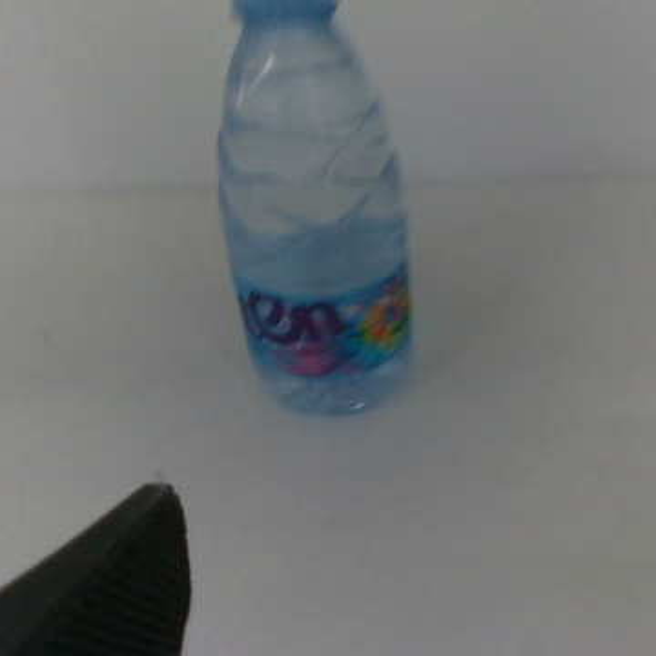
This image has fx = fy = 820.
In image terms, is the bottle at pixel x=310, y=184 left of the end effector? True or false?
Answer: true
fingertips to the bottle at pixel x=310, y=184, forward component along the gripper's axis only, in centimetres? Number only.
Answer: 15.5
